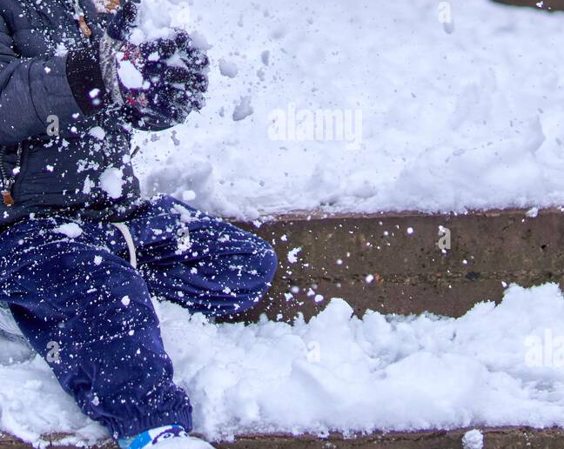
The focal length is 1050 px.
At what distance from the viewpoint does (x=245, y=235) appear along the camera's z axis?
3111 mm

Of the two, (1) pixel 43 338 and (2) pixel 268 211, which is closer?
(1) pixel 43 338

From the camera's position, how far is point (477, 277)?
3285mm

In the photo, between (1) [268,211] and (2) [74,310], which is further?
(1) [268,211]

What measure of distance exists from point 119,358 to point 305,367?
48 centimetres

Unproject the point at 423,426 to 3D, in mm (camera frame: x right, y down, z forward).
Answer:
(347, 495, 2599)

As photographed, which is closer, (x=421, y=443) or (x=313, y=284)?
(x=421, y=443)

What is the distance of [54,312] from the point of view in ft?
8.82

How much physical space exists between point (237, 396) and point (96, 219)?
66 centimetres

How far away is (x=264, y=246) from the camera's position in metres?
3.11

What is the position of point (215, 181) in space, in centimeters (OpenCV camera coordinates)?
(-22, -14, 348)

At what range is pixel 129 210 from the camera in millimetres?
3035

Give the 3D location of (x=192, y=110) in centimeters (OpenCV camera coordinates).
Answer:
(-24, -31, 287)

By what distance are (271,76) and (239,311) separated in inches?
60.3

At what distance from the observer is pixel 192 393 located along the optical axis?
2.71m

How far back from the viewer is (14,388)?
275 cm

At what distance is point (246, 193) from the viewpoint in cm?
355

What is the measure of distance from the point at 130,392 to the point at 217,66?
1082 millimetres

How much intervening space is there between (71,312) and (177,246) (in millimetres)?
471

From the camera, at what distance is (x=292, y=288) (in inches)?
129

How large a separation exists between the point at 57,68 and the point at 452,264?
138 cm
